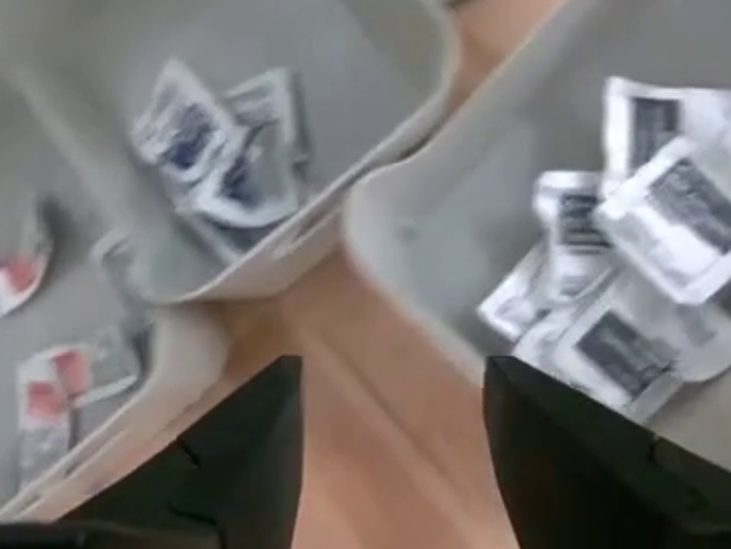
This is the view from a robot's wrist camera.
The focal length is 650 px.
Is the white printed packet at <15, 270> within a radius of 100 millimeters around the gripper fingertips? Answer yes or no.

no

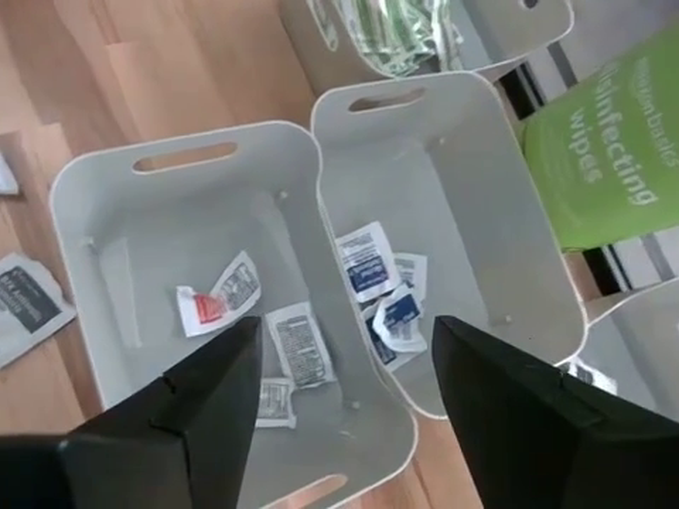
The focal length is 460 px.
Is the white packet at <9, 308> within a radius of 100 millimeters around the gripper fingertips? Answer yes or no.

no

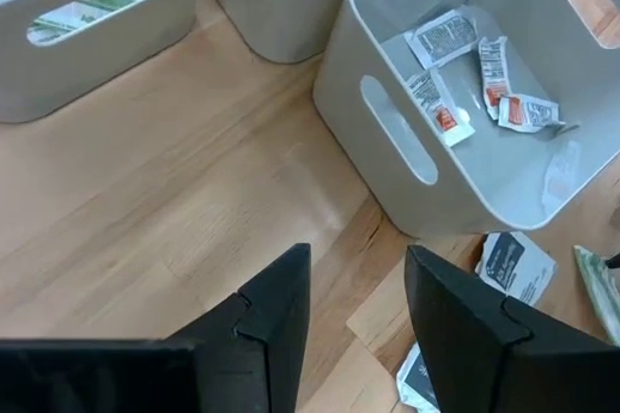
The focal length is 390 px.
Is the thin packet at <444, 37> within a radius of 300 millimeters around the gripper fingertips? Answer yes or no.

yes

